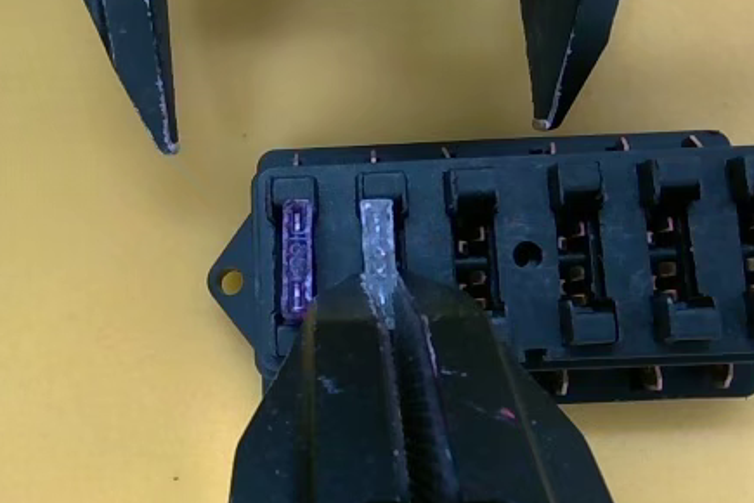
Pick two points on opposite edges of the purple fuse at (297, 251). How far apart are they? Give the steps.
Actual span: about 2.0 cm
Edge pixels: (297, 200), (297, 321)
Span in pixels = 321 - 200 = 121 px
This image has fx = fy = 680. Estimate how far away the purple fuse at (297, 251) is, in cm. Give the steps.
Distance from the camera = focal length * actual span / span in pixels = 680 * 2.0 / 121 = 11.2 cm
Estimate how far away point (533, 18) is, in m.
0.13
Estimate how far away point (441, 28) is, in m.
0.14
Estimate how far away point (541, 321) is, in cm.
10.8
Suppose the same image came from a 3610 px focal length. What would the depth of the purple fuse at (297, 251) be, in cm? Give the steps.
Distance from the camera = focal length * actual span / span in pixels = 3610 * 2.0 / 121 = 59.7 cm
